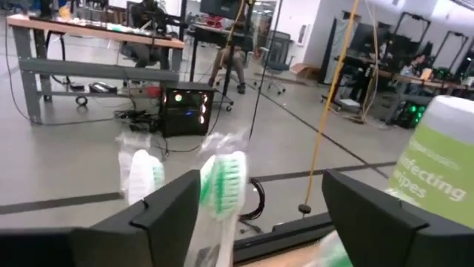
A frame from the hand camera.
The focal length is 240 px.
| fingertip plane to the wrapped green-and-white toothbrush heads at (222, 179) (centimetres) | 0.9 |
| gripper-frame vertical shift to the wrapped green-and-white toothbrush heads at (222, 179) (centimetres; use signs: + is down) | 0.6 |
| the wrapped green-and-white toothbrush heads at (222, 179) sideways distance from gripper (centimetres; count right as positive) | -1.8 |
